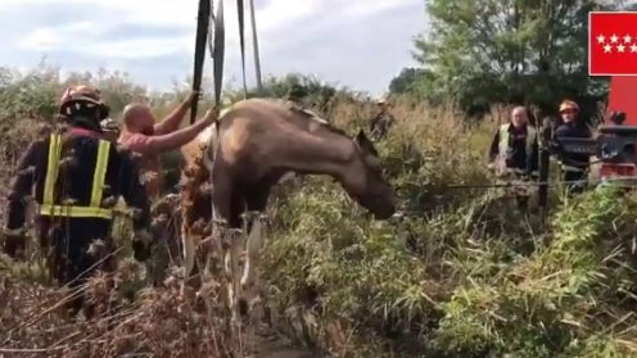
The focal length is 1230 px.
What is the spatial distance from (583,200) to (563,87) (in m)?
39.6

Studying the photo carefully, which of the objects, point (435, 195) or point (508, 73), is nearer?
point (435, 195)

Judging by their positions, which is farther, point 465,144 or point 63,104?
point 465,144

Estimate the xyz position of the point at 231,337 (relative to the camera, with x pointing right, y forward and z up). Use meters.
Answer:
(-0.35, 5.02, -0.65)

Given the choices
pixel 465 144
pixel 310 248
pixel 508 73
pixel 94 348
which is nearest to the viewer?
pixel 94 348

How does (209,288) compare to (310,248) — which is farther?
(310,248)

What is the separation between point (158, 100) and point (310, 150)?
8.06 meters

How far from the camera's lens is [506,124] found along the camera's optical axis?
11141 millimetres

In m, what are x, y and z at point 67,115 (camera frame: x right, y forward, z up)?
(-1.29, 6.32, 0.33)

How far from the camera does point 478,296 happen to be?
24.5 ft

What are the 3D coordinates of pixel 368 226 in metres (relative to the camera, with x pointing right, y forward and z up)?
(0.36, 8.84, -0.34)

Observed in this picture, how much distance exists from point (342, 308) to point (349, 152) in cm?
136

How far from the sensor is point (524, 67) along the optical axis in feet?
164

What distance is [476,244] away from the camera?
8562 mm

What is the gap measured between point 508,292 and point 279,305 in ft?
5.75

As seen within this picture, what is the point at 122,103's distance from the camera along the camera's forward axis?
53.7 feet

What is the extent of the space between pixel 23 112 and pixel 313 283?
6.55 metres

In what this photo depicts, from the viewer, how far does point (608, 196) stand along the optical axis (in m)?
8.05

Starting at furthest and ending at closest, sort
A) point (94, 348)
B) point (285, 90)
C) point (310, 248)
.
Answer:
point (285, 90), point (310, 248), point (94, 348)

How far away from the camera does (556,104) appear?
145 feet

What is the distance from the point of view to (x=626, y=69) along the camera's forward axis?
27.7 ft

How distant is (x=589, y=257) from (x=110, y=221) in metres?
3.23

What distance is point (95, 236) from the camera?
237 inches
